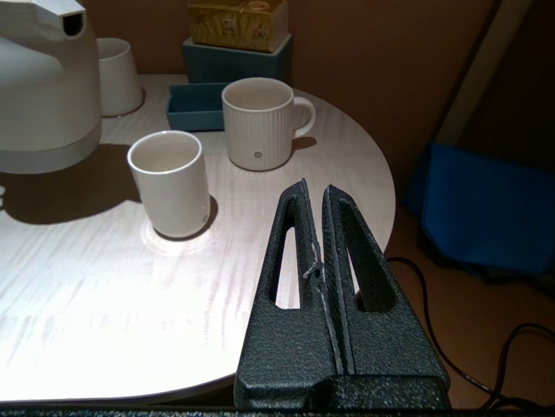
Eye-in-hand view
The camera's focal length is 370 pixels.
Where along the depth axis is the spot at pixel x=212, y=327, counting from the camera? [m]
0.340
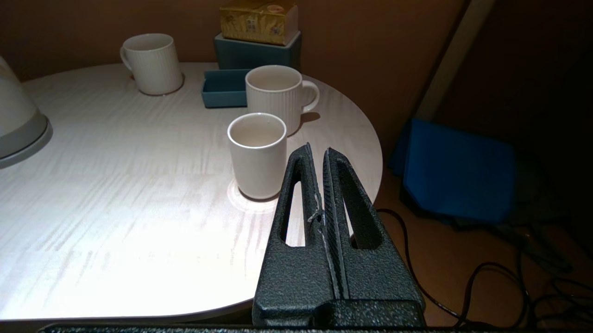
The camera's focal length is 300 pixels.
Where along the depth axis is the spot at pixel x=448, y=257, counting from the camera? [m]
0.647
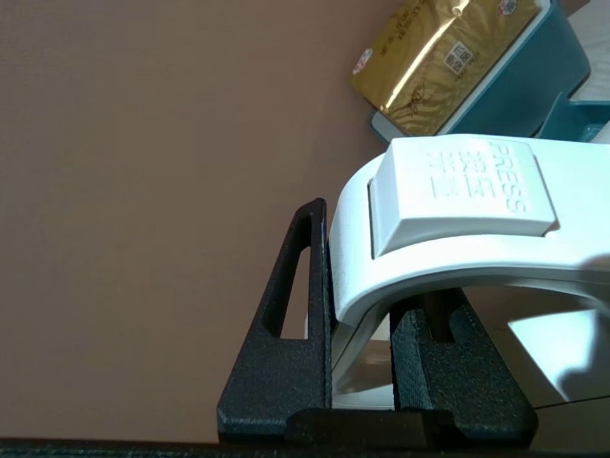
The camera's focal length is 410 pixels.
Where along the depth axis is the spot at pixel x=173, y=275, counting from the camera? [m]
0.392
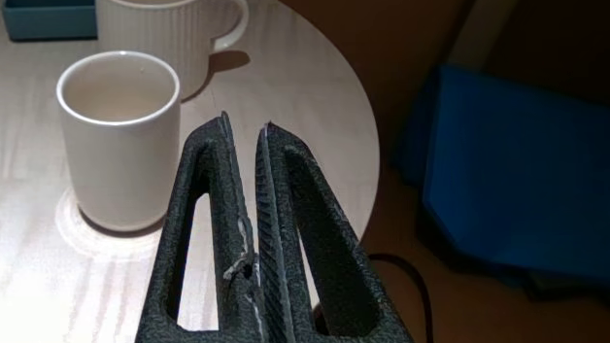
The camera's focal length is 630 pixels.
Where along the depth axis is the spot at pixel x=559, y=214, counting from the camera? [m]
0.757
